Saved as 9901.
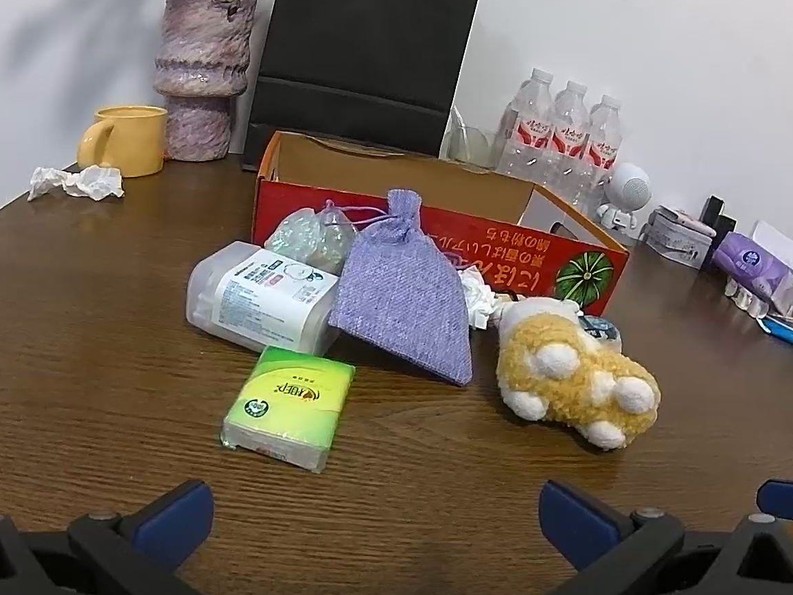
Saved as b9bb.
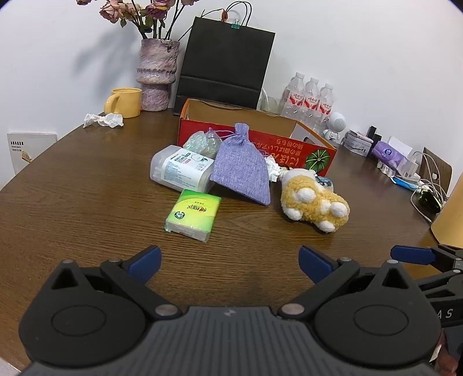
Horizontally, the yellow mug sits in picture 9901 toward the left.
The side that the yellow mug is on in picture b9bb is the left.
